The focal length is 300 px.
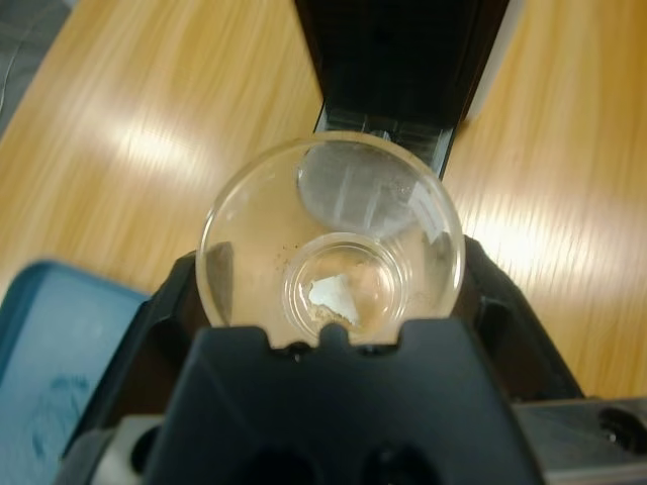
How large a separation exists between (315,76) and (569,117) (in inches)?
6.49

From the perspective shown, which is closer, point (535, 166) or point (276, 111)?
point (535, 166)

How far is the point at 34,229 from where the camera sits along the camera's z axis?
249mm

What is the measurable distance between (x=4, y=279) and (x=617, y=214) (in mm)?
452

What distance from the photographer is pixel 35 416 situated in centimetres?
21.2

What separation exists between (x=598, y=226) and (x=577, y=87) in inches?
3.80

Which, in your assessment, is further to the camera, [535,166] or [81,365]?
[81,365]

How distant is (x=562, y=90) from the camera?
0.195m

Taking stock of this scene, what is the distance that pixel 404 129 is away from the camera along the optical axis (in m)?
0.183

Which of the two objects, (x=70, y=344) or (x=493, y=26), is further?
(x=70, y=344)

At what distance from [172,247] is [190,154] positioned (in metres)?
0.076

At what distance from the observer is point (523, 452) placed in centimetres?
4.0

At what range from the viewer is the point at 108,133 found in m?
0.256

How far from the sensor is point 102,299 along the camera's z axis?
8.71 inches

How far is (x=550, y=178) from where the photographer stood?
0.186 m

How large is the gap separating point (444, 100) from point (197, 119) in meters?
0.190

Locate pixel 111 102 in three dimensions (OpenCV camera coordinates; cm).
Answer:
(-19.4, -14.2, 26.3)

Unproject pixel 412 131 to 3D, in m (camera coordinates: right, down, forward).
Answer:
(0.050, -0.079, 0.182)

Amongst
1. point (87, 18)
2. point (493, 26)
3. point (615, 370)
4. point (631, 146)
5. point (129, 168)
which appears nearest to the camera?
point (493, 26)

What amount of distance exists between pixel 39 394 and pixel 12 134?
0.818 feet

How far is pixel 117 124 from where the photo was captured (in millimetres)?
256

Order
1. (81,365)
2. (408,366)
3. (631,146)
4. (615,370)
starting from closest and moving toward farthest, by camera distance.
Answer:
(408,366) → (615,370) → (631,146) → (81,365)

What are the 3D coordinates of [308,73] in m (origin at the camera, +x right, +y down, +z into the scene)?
(-0.017, -0.147, 0.233)
